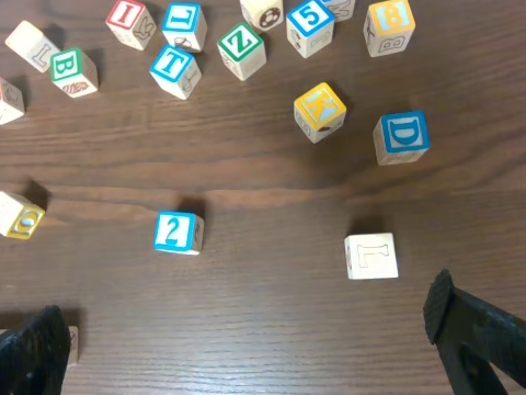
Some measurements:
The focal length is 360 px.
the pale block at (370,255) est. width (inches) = 1.3
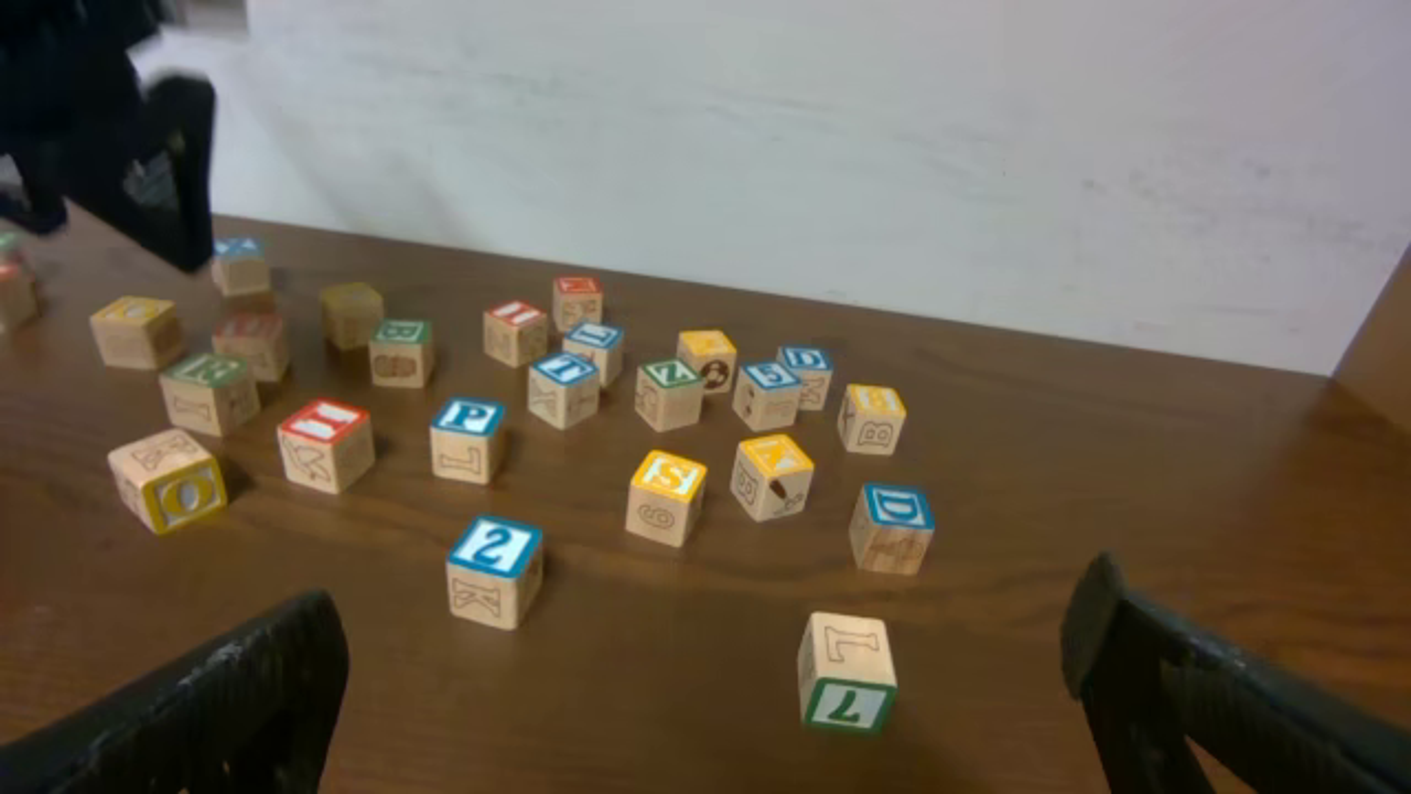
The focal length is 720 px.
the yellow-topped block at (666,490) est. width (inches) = 1.4
